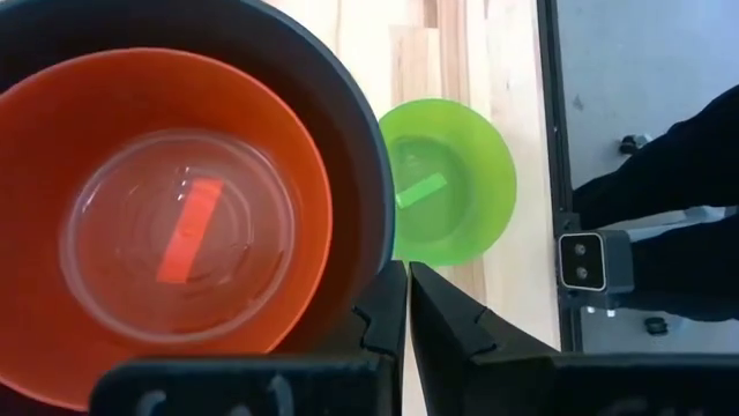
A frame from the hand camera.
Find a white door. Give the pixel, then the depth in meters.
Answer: This image doesn't seem to have a white door in it.
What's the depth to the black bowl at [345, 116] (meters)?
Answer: 0.130 m.
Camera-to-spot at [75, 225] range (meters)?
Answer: 0.147 m.
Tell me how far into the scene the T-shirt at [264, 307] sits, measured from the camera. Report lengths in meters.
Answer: I'd need a view that shows the T-shirt, and this one doesn't.
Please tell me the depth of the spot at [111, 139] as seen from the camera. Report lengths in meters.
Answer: 0.148 m.
